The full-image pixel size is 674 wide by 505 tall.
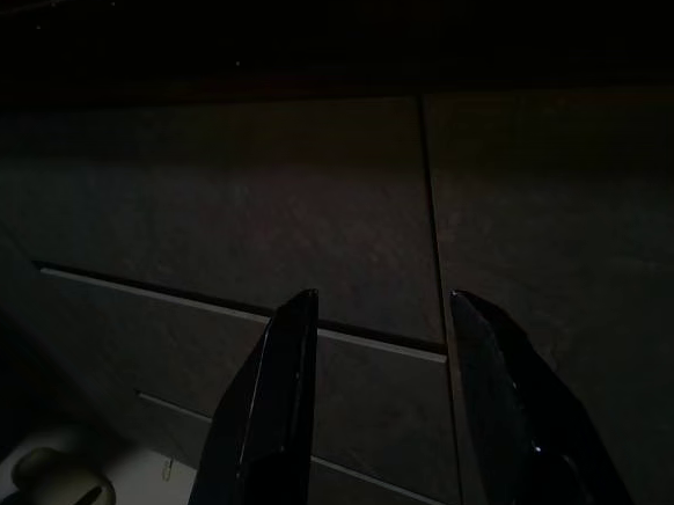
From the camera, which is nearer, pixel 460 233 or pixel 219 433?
pixel 219 433

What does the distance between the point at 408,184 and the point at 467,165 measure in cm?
3.4

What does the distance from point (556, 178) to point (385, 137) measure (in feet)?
0.269

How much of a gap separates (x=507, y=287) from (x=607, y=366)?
0.076m

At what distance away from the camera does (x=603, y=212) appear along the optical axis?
0.676 feet

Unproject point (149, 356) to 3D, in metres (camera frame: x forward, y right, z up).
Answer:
(0.584, -0.230, -0.127)

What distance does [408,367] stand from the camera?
35.6 cm

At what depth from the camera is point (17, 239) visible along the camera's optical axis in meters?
0.522

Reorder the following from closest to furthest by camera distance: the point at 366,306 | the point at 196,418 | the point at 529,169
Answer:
the point at 529,169 < the point at 366,306 < the point at 196,418

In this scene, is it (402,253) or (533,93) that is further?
(402,253)

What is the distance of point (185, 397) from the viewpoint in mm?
629

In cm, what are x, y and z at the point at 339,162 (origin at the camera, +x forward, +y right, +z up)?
(25.3, 0.1, 4.9)

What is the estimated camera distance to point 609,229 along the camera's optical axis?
0.211 meters

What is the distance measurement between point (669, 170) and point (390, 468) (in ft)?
1.336

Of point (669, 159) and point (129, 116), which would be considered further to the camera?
point (129, 116)

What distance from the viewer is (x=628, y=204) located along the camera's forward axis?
199 millimetres

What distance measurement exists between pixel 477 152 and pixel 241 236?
0.185 meters

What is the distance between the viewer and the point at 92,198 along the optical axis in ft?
1.290

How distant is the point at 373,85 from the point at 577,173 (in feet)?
0.320

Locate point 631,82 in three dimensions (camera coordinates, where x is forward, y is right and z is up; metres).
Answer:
(0.166, 0.108, 0.062)

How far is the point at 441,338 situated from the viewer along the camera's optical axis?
0.317 meters

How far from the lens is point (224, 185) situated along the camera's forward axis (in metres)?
0.308

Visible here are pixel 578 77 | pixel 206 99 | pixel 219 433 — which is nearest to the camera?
pixel 219 433
